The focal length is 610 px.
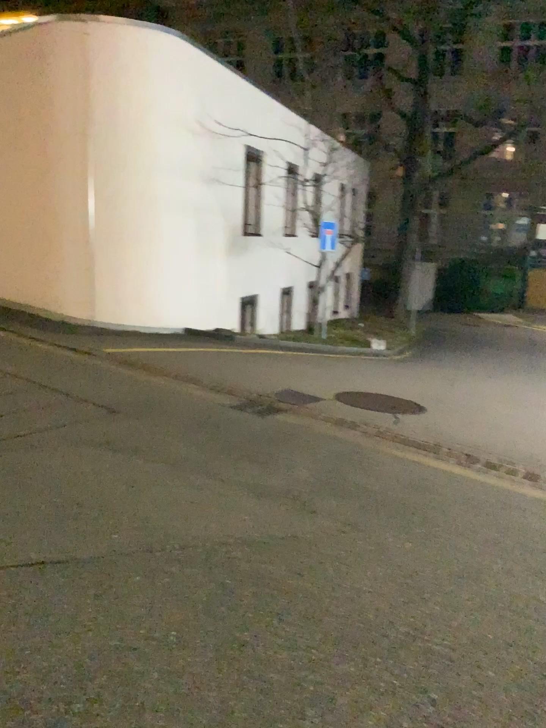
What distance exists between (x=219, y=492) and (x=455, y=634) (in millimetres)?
1736

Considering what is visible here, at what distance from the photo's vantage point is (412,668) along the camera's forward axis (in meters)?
2.42

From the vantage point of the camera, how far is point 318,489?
409 centimetres

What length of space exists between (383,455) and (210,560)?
2169 millimetres

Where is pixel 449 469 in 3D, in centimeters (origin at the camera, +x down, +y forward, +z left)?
(87, 464, -136)

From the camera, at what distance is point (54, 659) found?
2293mm

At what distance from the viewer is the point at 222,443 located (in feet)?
15.8

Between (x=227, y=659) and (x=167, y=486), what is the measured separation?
65.8 inches

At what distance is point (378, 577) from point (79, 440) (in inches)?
101

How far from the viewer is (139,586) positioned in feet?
9.16

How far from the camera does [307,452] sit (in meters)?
4.80

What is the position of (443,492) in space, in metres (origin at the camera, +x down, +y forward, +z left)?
(0.94, 4.20, -1.19)

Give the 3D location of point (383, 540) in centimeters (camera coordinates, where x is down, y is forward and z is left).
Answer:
(105, 343, -64)

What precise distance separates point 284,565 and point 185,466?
4.65 feet

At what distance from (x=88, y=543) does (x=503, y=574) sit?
2.17 metres

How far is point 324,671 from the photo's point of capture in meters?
2.35

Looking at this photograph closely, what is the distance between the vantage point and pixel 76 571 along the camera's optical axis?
2863 mm

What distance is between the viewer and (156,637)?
2.46m
